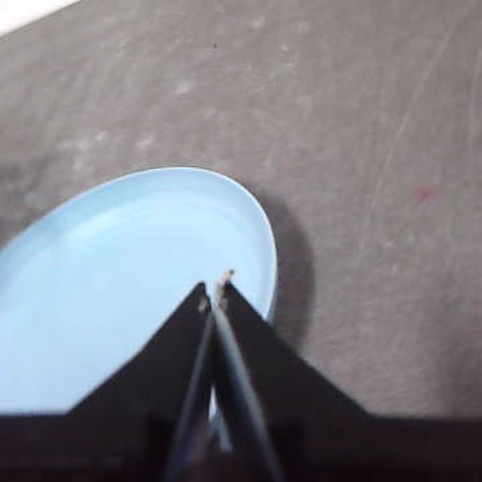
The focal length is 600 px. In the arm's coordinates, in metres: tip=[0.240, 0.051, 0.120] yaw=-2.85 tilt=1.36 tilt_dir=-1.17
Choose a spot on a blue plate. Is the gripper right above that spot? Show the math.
Blue plate: at (85, 317)
Going straight down, the gripper lands: below the image
Gap right in the image ≈ -0.122 m
Gap up in the image ≈ 0.125 m
Image right, in the arm's axes = (cos(yaw), sin(yaw)) = (cos(-2.85), sin(-2.85)) = (-0.958, -0.287)
Image up, in the arm's axes = (-sin(yaw), cos(yaw)) = (0.287, -0.958)
Move = gap right × image right + gap up × image up = -0.122 × (-0.958, -0.287) + 0.125 × (0.287, -0.958) = (0.153, -0.085) m
Goal = tip + move = (0.240, 0.051) + (0.153, -0.085) = (0.393, -0.034) m
Distance to move = √(0.153² + (-0.085)²) = 0.175 m
Lined up (within 0.02 m)? 0.175 ≥ 0.02, so no
